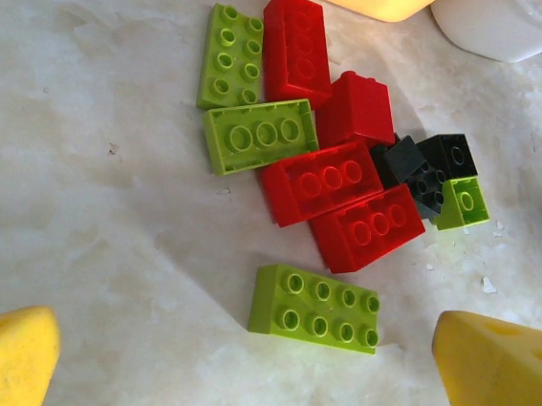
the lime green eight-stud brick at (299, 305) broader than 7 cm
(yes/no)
No.
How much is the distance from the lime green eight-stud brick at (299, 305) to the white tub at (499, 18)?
28.7 cm.
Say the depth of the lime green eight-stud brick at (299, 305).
17.2 cm.
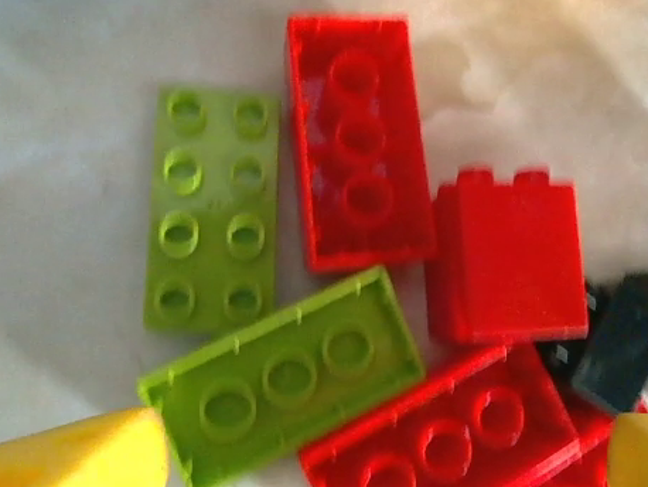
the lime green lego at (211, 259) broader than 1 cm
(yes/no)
Yes.
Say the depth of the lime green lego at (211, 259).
13.8 cm.
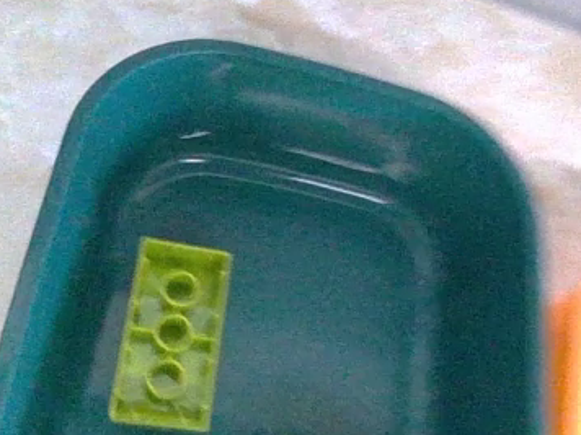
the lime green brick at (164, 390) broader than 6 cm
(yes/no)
No.
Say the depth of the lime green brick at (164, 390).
21.7 cm.
